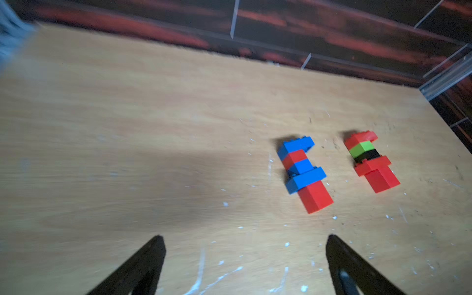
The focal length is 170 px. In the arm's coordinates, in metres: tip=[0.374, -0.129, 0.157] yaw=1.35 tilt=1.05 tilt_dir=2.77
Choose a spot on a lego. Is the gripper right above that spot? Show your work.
Lego: at (304, 176)
Spot straight below the gripper: (213, 252)
Offset right in the picture ≈ 0.140 m
Offset up in the picture ≈ 0.102 m
Picture right, in the arm's axes = (cos(yaw), sin(yaw)) = (cos(1.35), sin(1.35)) = (0.219, 0.976)
Picture up, in the arm's axes = (-sin(yaw), cos(yaw)) = (-0.976, 0.219)
Move = offset right × picture right + offset up × picture up = 0.140 × (0.219, 0.976) + 0.102 × (-0.976, 0.219) = (-0.069, 0.159) m
New position = tip + move = (0.374, -0.129) + (-0.069, 0.159) = (0.305, 0.030) m
Length of the move = √((-0.069)² + 0.159²) = 0.173 m
Lined up (within 0.02 m)? 0.173 ≥ 0.02, so no
